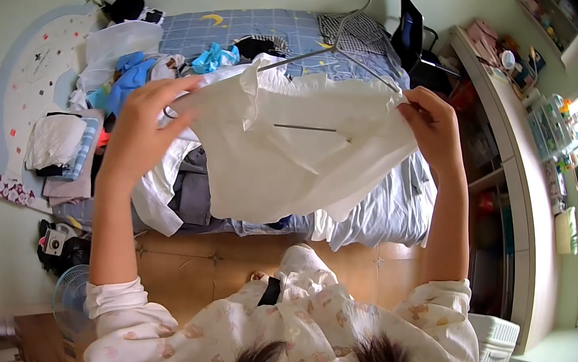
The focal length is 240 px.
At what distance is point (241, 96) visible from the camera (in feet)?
0.85

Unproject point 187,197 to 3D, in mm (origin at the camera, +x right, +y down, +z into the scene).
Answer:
(-394, 60, 887)

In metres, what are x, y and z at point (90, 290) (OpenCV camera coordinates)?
(-0.274, 0.150, 0.229)

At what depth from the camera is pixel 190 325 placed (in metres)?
0.29

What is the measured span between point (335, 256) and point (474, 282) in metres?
1.47

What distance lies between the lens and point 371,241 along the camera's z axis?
1054 millimetres

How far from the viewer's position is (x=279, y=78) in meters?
0.27

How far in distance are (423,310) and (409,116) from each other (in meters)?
0.26

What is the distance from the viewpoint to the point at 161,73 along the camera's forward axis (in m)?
1.03

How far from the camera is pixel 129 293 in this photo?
0.26 meters

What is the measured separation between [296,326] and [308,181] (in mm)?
259

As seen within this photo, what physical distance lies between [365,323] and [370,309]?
0.04m

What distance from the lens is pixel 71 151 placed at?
2.581ft

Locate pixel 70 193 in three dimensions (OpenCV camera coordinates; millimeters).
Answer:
(-1084, 35, 848)

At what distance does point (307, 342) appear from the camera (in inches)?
9.01

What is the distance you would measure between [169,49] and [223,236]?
1242 mm

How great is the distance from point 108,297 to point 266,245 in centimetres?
121.1

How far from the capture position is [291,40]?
1.32 m
